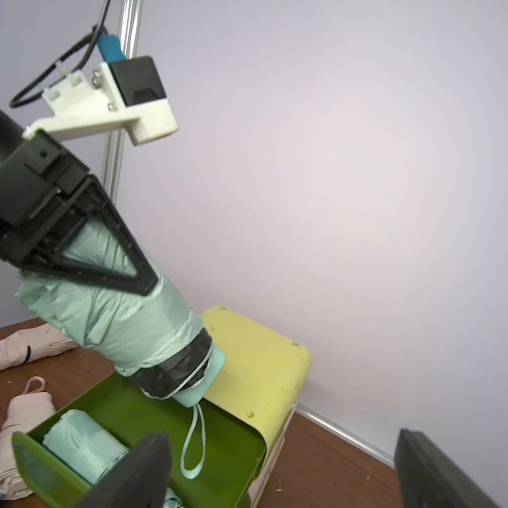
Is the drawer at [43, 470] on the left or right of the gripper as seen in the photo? left
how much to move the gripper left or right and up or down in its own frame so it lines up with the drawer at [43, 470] left: 19.7 cm; down: 17.2 cm
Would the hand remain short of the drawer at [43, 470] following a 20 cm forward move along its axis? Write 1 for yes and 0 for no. 0
